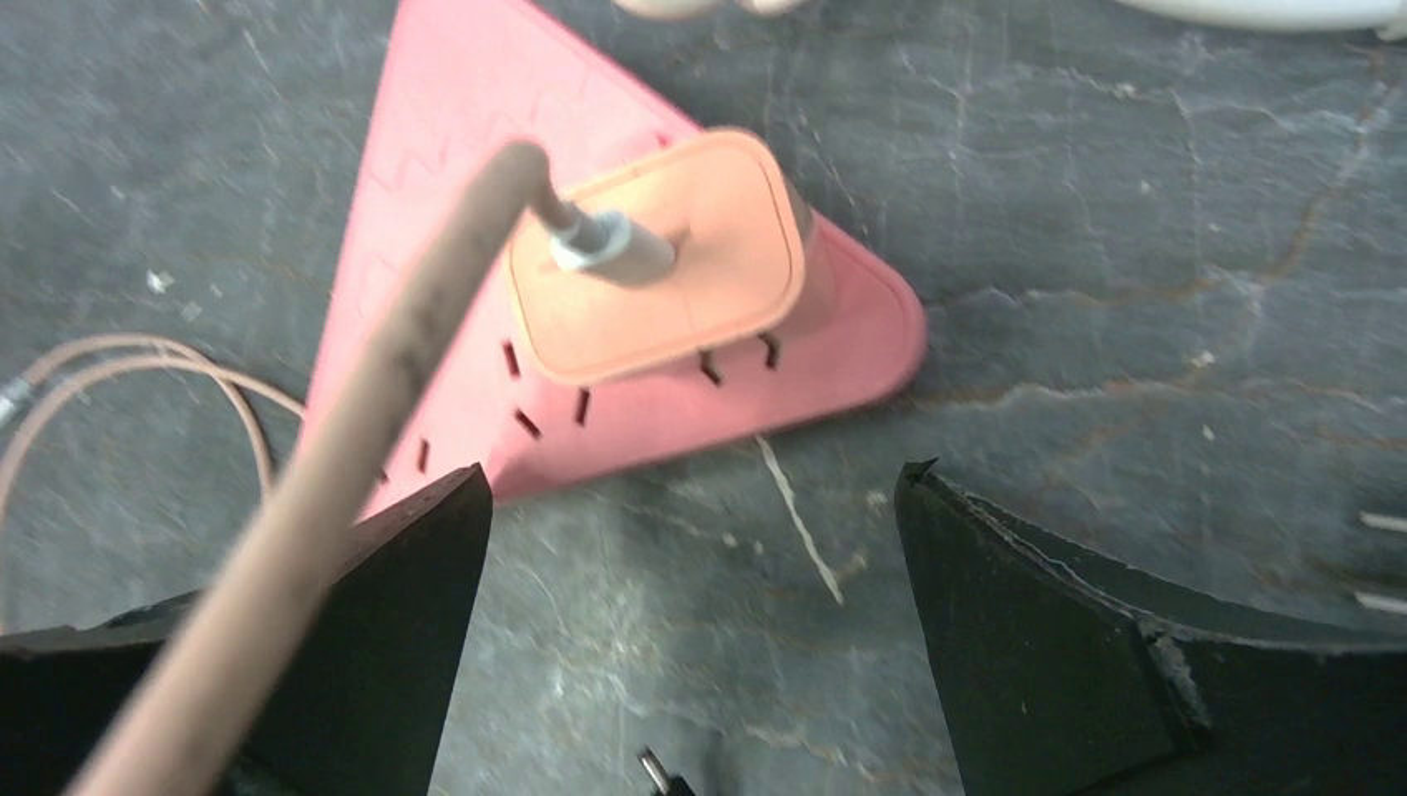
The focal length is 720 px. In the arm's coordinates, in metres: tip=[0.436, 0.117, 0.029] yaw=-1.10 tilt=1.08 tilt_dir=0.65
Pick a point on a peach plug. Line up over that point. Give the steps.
Peach plug: pixel (666, 264)
Going straight down, the gripper lands at: (721, 484)
Error right in the image ≈ 0.012 m, after correcting for the viewing angle (in raw pixels, the point is left of the landing spot)
Error up in the image ≈ 0.030 m
Image right, in the arm's axes = (cos(yaw), sin(yaw)) = (cos(-1.10), sin(-1.10)) = (0.454, -0.891)
Image up, in the arm's axes = (-sin(yaw), cos(yaw)) = (0.891, 0.454)
Move = error right × image right + error up × image up = 0.012 × (0.454, -0.891) + 0.030 × (0.891, 0.454) = (0.032, 0.003) m
New position = tip + move = (0.436, 0.117) + (0.032, 0.003) = (0.468, 0.120) m
Length of the move = √(0.032² + 0.003²) = 0.032 m
Lined up before moving (within 0.02 m)? 0.032 ≥ 0.02, so no
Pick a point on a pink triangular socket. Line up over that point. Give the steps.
Pink triangular socket: pixel (435, 163)
Going straight down, the gripper lands at: (721, 484)
Error right in the image ≈ -0.055 m
Error up in the image ≈ 0.072 m
Image right, in the arm's axes = (cos(yaw), sin(yaw)) = (cos(-1.10), sin(-1.10)) = (0.454, -0.891)
Image up, in the arm's axes = (-sin(yaw), cos(yaw)) = (0.891, 0.454)
Move = error right × image right + error up × image up = -0.055 × (0.454, -0.891) + 0.072 × (0.891, 0.454) = (0.039, 0.082) m
New position = tip + move = (0.436, 0.117) + (0.039, 0.082) = (0.475, 0.199) m
Length of the move = √(0.039² + 0.082²) = 0.091 m
Lined up before moving (within 0.02 m)? 0.091 ≥ 0.02, so no
